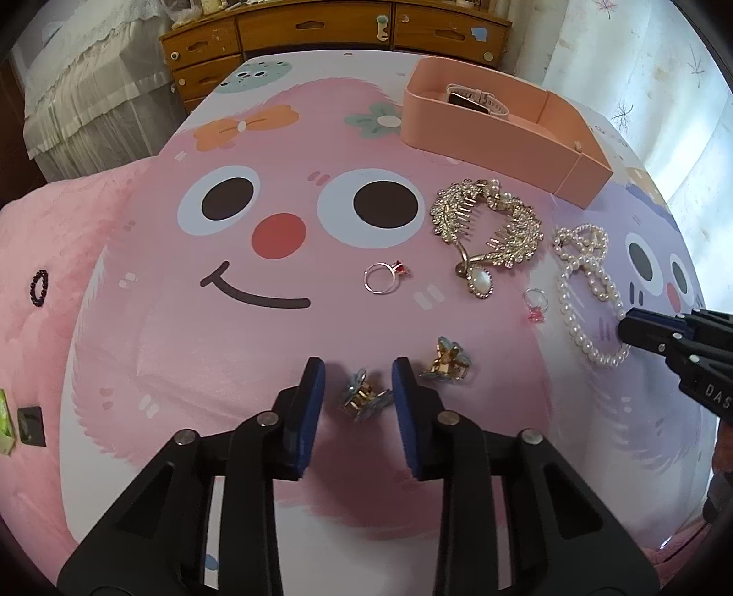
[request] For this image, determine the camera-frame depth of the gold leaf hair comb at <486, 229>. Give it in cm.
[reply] About 16.6 centimeters
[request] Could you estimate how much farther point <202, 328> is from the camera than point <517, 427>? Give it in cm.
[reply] About 2.4 centimeters
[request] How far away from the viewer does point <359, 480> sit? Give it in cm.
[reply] About 10.7 centimeters
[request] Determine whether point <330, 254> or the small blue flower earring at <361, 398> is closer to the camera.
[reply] The small blue flower earring at <361, 398>
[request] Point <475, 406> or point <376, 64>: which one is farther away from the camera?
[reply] Point <376, 64>
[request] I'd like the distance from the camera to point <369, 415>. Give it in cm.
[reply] About 12.1 centimeters
